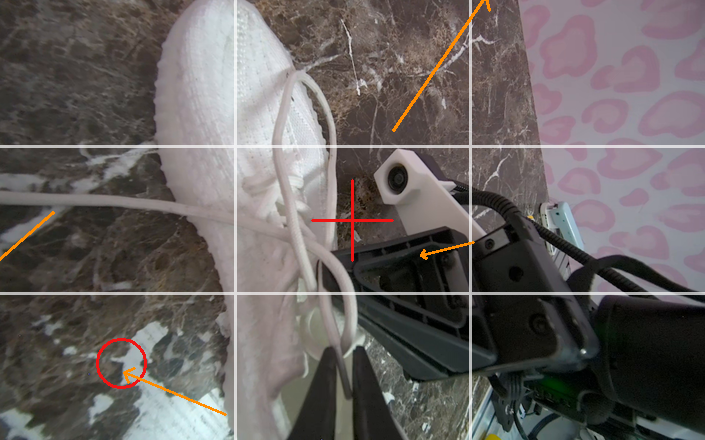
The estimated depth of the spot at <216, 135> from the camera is 112 millimetres.
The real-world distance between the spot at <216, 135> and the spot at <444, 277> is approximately 130 millimetres.
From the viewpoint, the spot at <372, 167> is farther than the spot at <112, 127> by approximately 100 millimetres.
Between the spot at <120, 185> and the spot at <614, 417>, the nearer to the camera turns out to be the spot at <120, 185>.
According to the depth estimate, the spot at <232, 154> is 113 millimetres from the camera.
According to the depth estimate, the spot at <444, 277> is 131 millimetres from the camera.
